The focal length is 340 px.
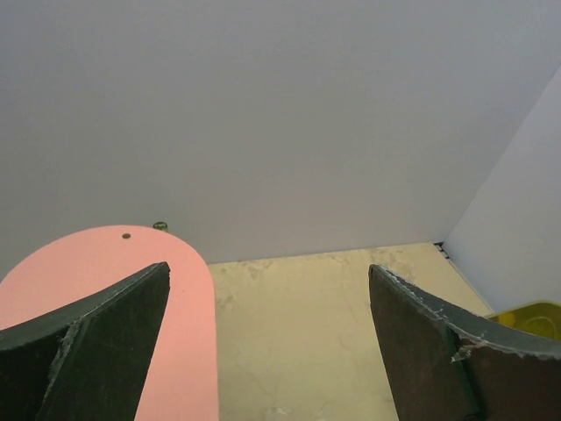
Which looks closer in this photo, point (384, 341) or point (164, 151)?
point (384, 341)

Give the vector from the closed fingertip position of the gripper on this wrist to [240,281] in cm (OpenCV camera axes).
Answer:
(-9.8, 13.4, 65.1)

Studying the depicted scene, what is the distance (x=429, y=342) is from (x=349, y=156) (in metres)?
0.682

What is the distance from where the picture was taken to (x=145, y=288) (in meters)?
0.121

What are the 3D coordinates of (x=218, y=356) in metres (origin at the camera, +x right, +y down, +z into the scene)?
(-0.128, 0.272, 0.647)

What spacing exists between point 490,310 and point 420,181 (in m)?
0.395

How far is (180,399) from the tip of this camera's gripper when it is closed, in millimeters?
164

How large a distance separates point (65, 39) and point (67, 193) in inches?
10.17

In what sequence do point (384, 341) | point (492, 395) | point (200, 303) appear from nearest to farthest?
point (492, 395) → point (384, 341) → point (200, 303)

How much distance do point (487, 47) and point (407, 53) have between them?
18.6 cm

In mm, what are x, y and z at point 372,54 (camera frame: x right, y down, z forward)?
(153, -282, 605)

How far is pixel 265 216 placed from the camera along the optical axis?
777 mm

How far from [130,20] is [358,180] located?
1.774 ft

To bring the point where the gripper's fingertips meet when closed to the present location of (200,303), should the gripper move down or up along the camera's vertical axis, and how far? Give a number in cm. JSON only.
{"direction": "down", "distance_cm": 5.8}

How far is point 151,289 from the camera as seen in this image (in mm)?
126

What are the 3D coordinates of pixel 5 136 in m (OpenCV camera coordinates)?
(-0.422, -0.116, 0.508)

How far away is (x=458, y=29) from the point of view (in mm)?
624

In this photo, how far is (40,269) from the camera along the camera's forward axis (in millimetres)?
297

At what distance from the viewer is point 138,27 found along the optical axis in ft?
1.552

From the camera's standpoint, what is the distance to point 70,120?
52.2 cm

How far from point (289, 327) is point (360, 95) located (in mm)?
495

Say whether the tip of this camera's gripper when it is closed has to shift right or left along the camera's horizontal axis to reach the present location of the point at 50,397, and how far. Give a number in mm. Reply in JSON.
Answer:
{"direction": "left", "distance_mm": 42}

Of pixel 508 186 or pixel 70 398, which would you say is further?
pixel 508 186

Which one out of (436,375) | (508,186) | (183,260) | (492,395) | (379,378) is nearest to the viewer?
(492,395)

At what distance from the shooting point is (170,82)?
1.748 ft

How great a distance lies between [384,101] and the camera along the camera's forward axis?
67.8 cm

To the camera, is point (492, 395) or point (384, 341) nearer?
point (492, 395)
